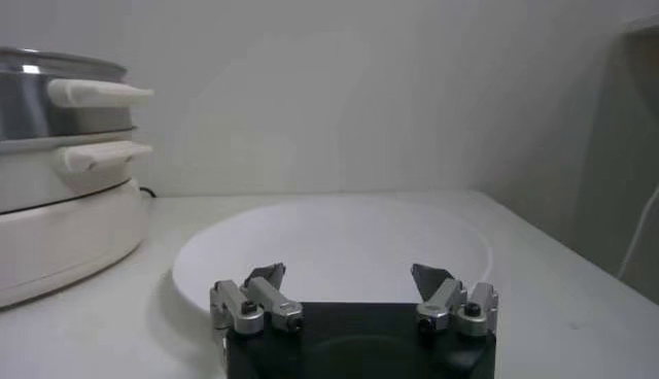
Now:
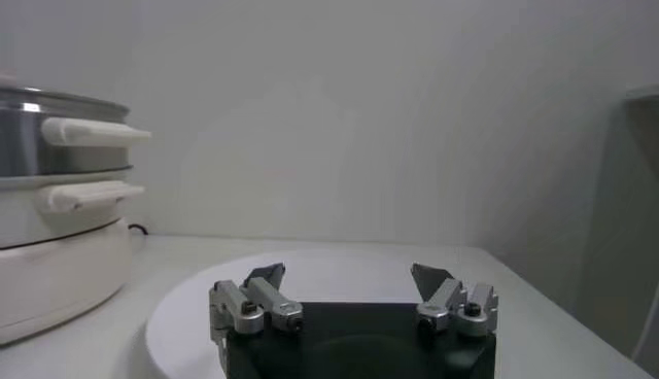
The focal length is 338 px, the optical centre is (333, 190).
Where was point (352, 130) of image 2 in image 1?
[349, 80]
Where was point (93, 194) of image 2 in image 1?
[104, 153]
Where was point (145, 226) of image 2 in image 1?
[152, 189]
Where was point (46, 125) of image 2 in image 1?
[52, 86]
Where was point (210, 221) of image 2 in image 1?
[214, 180]
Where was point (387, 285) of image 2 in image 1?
[390, 228]
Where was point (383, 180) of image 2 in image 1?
[382, 130]
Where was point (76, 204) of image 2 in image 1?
[91, 163]
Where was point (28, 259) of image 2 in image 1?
[53, 217]
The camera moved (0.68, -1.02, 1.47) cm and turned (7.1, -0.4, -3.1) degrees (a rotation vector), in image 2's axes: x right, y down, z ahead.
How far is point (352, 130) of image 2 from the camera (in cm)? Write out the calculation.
In image 1: (349, 80)
Lens distortion: small
With the camera's turn undone = (349, 80) rotated by (-7.1, 0.4, 3.1) degrees = (355, 126)
Disparity in y = 126 − 130 = -4 px, too small to triangulate
Depth ≈ 61.3 cm
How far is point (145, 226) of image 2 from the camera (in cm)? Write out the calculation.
In image 1: (152, 189)
Lens distortion: small
With the camera's turn undone = (152, 189) rotated by (-7.1, 0.4, 3.1) degrees = (153, 221)
Disparity in x = 153 − 145 = 8 px, too small to triangulate
Depth ≈ 65.7 cm
